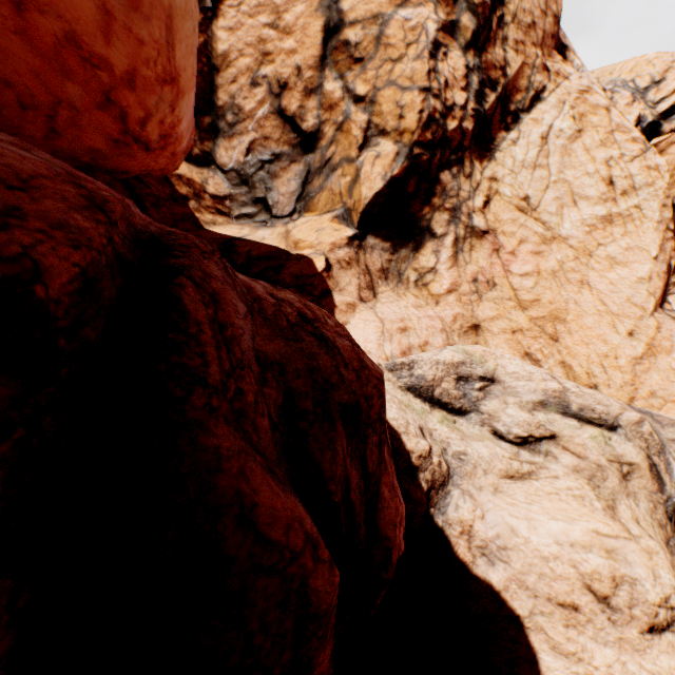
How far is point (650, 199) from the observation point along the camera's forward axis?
1566 centimetres

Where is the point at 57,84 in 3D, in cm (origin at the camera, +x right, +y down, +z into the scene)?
(-369, -333, 445)

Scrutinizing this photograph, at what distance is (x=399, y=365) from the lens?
7.90m

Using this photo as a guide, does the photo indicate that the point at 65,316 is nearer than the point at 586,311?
Yes

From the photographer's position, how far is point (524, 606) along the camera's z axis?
18.6 ft

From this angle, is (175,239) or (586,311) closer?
(175,239)

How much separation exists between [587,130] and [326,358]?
20.4 m

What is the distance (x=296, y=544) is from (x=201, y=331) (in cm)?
155

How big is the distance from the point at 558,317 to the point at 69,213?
14801 mm

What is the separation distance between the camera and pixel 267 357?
3.25 meters

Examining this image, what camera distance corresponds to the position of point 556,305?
13.1 metres

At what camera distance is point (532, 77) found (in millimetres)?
15953

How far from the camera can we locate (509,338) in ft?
39.7

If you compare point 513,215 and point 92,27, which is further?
point 513,215

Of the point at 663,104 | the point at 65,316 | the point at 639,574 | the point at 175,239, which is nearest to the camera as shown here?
the point at 65,316

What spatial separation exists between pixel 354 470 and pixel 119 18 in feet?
20.4

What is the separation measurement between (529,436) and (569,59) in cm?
2267

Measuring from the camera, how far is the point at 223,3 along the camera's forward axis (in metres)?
14.7

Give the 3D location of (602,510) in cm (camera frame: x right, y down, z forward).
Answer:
(463, 303, 589)

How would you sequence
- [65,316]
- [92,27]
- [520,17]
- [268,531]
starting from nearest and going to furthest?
[65,316] < [268,531] < [92,27] < [520,17]

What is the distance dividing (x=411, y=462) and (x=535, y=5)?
2150cm

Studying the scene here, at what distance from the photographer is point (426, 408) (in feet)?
25.5

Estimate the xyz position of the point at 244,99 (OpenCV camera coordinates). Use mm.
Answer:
(-4084, -10405, 14766)
